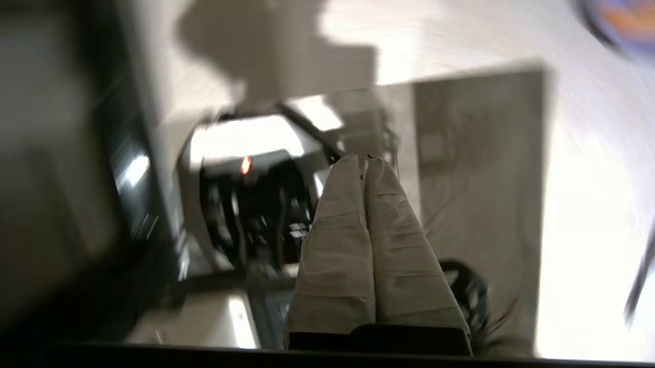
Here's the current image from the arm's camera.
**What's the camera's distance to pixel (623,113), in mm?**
Pixel (623,113) sits about 341 millimetres away.

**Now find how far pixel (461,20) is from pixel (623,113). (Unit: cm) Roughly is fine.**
Roughly 21 centimetres.

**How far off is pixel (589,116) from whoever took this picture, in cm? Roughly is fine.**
Estimated at 34 centimetres.

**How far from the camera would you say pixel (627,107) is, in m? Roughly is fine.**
That's 0.34 metres.

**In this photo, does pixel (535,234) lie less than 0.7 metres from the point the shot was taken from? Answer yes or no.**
yes

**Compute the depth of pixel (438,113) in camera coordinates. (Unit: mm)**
That's 326 millimetres.

